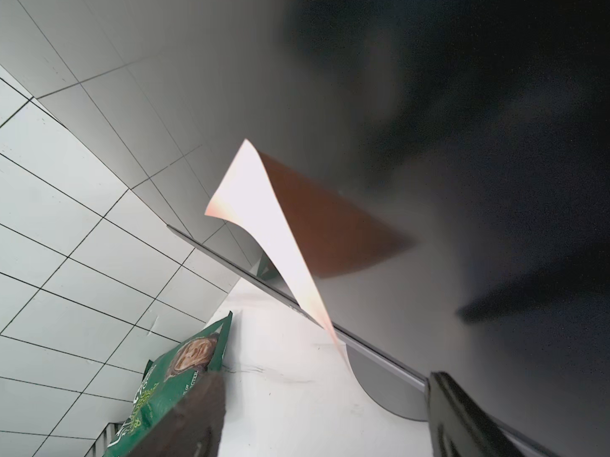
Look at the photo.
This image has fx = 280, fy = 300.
The front-to-back separation from the spot at (203, 365) back to the spot at (37, 424) is 81 millimetres.
Of the spot at (8, 78) and the spot at (515, 338), the lower depth value goes to the spot at (515, 338).
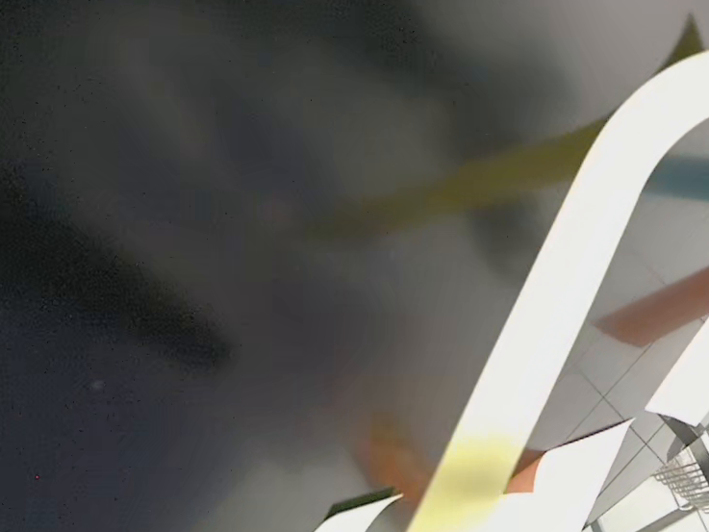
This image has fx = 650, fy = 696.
The front-to-back separation from the spot at (94, 316) back to the spot at (473, 307) is 34 millimetres.
Of the spot at (477, 267) and the spot at (444, 77), the lower depth value goes to the spot at (444, 77).
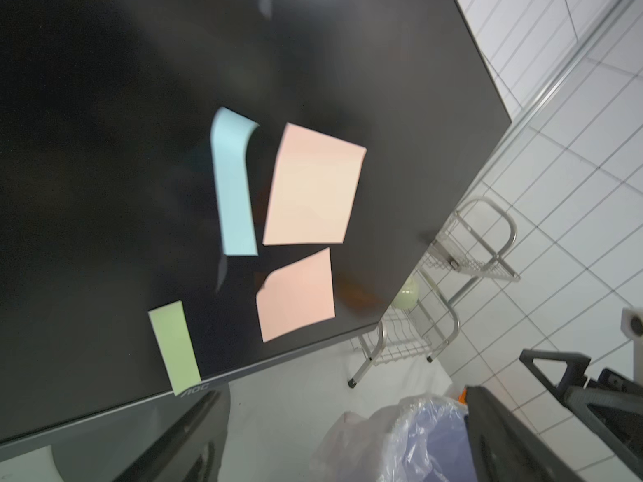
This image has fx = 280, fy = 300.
The front-to-back separation from the spot at (50, 341) back to the spot at (516, 265) is 536 millimetres.
Of the spot at (467, 284) and the spot at (195, 447), the lower depth value goes to the spot at (195, 447).
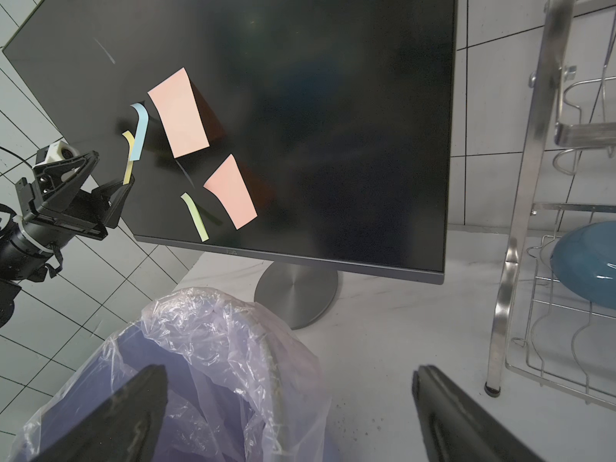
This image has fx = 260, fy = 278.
Of the spot at (334, 66) and the spot at (267, 188), the lower depth value goes to the spot at (334, 66).
